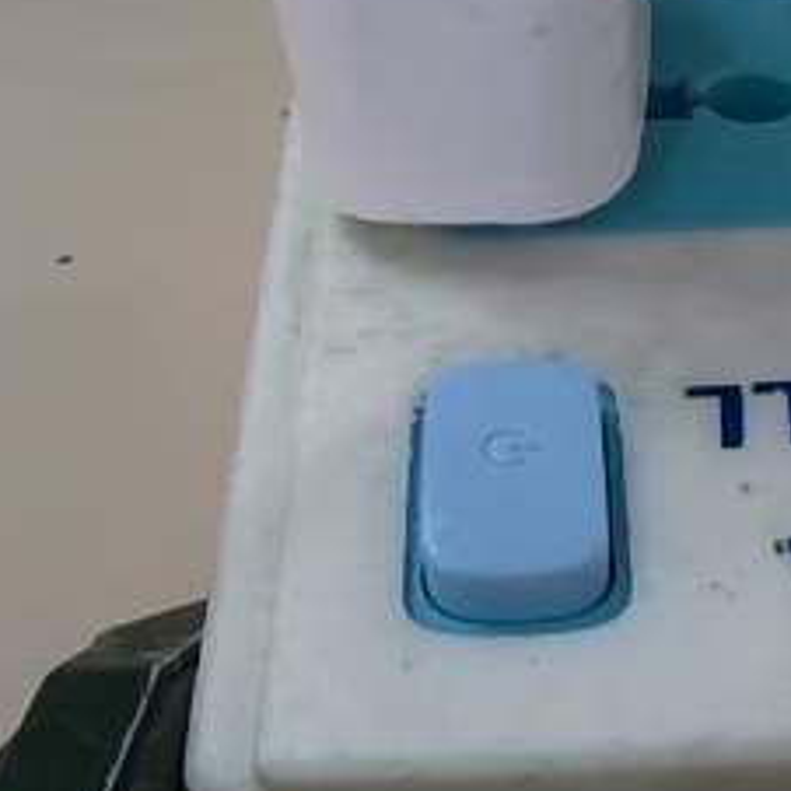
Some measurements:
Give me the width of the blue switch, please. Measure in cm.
1 centimetre

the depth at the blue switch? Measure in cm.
8 centimetres

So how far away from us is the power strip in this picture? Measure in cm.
8 centimetres

